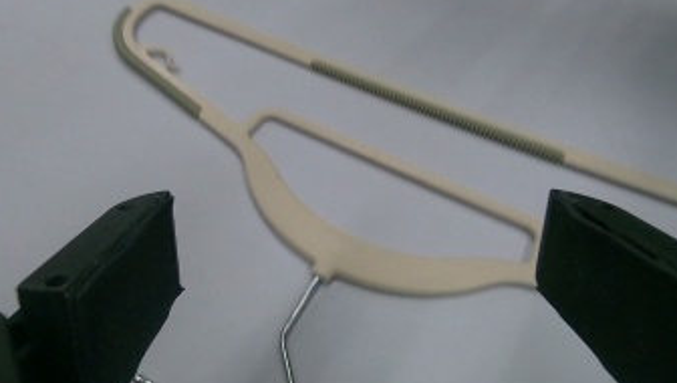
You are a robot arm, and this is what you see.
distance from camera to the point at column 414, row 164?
8.6 in

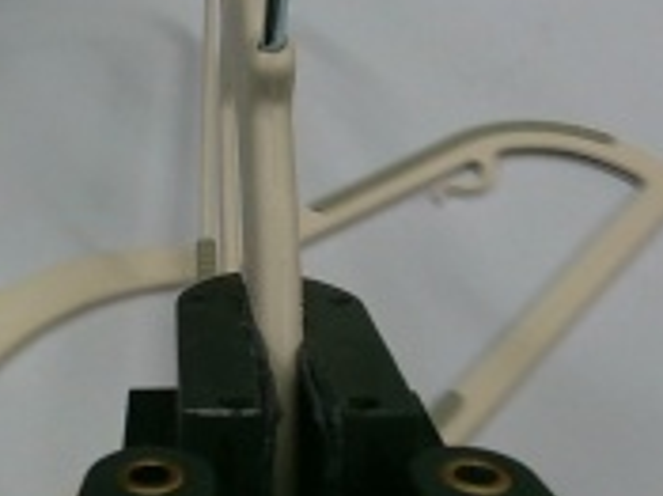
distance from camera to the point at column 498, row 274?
10.8 in

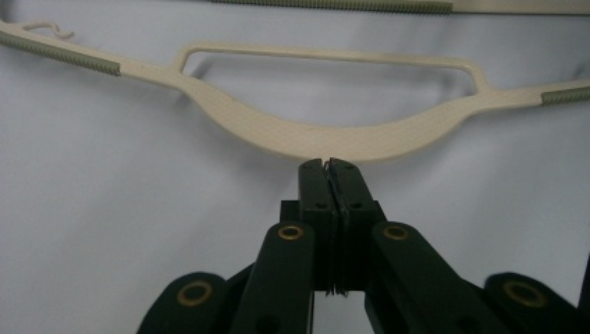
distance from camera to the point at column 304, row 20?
7.0 in

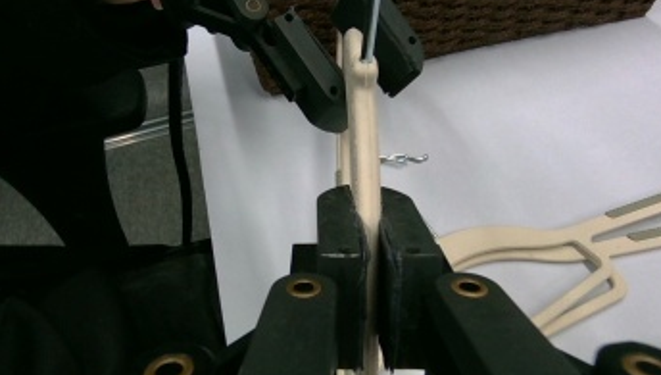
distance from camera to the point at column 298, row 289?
2.9 in

